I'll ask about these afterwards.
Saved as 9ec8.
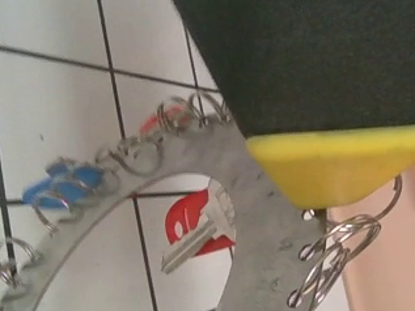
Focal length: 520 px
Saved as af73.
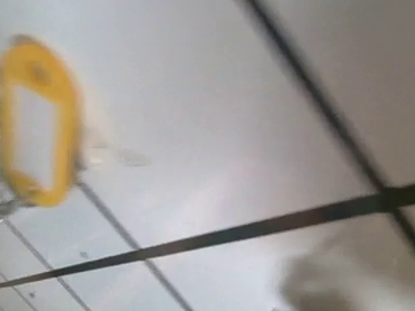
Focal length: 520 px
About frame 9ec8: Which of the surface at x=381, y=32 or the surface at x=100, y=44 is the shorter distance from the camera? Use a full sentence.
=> Looking at the surface at x=381, y=32 and the surface at x=100, y=44, what sits nearer the lens is the surface at x=381, y=32.
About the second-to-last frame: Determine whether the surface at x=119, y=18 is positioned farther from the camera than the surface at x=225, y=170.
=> yes
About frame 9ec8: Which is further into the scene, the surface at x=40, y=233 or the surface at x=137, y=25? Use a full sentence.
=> Depth comparison of the surface at x=40, y=233 and the surface at x=137, y=25: the farther is the surface at x=137, y=25.
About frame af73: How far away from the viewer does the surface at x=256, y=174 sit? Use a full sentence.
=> Seen from the camera, the surface at x=256, y=174 lies at a depth of 10.1 centimetres.
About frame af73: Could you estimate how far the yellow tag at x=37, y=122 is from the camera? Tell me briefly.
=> The yellow tag at x=37, y=122 sits 13.5 centimetres from the camera.
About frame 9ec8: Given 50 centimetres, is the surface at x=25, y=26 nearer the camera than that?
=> yes
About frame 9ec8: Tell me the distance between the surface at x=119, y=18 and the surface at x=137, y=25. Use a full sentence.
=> The surface at x=119, y=18 and the surface at x=137, y=25 are 1.9 centimetres apart.
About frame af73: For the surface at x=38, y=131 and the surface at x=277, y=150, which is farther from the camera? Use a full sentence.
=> Of the pair the surface at x=38, y=131 and the surface at x=277, y=150, the one farther out is the surface at x=38, y=131.
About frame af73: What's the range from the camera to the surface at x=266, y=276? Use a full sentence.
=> Measured from the camera, the surface at x=266, y=276 is 12.2 centimetres away.
